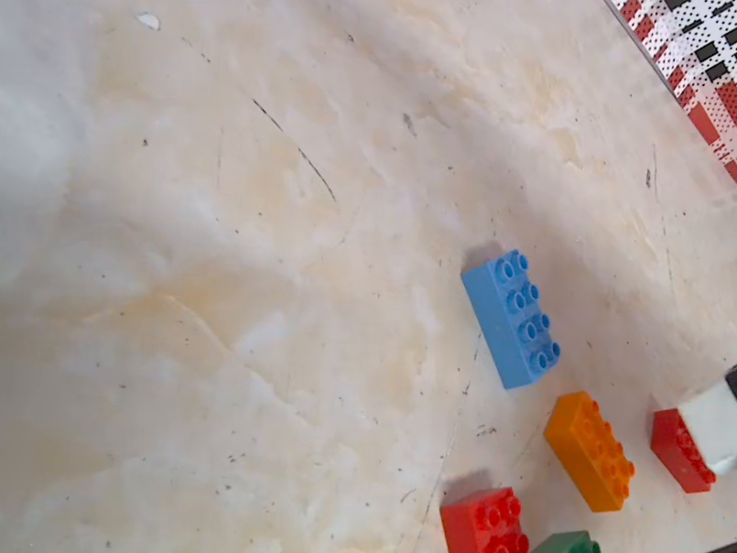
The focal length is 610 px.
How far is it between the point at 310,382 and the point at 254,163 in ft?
0.27

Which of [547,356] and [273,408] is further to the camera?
[547,356]

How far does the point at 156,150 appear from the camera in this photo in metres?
0.23

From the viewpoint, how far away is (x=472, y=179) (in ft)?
1.16

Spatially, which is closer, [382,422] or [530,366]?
[382,422]

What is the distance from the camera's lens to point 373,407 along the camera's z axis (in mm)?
259

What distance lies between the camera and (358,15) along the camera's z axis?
12.86 inches

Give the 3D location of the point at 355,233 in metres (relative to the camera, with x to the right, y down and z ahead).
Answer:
(-0.003, -0.016, 0.282)

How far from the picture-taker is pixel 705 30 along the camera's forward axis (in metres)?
0.66

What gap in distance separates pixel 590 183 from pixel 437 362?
0.24 metres

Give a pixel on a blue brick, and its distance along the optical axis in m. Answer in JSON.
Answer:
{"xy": [513, 318], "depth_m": 0.312}

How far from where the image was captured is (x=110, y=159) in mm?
221

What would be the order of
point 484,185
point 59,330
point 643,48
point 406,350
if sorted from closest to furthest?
point 59,330 → point 406,350 → point 484,185 → point 643,48

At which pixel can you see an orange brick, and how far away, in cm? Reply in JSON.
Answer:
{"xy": [590, 450], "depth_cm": 32.4}

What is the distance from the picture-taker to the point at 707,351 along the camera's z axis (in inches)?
21.02

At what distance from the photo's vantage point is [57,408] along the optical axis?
18.8cm

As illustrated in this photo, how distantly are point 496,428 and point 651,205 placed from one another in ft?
1.05

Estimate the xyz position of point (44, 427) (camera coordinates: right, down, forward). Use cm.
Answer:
(-8.6, 4.0, 18.4)

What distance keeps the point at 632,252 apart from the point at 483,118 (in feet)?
0.61
